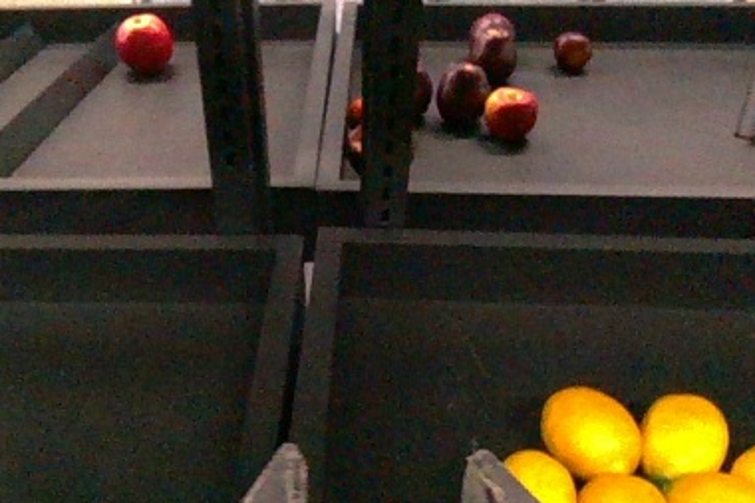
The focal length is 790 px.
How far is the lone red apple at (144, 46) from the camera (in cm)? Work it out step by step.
Physical size ≈ 10.7 cm
Edge pixels: (144, 14), (144, 78)
Apparent size = 78 - 14 = 64 px
Distance = focal length * physical size / apparent size = 790 * 10.7 / 64 = 132.1 cm
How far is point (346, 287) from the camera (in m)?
0.82
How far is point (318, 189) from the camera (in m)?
0.87
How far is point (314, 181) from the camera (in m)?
0.97
